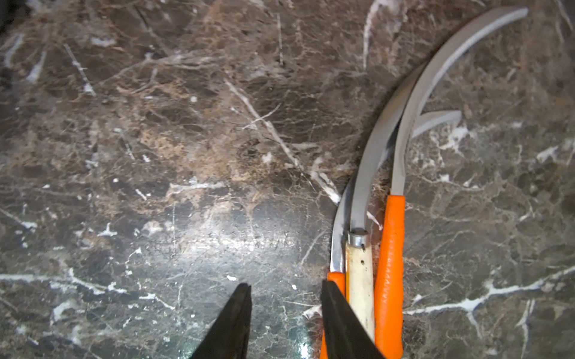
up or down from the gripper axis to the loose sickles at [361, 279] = down
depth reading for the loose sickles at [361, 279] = 16 cm
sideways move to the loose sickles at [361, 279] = 6 cm to the right
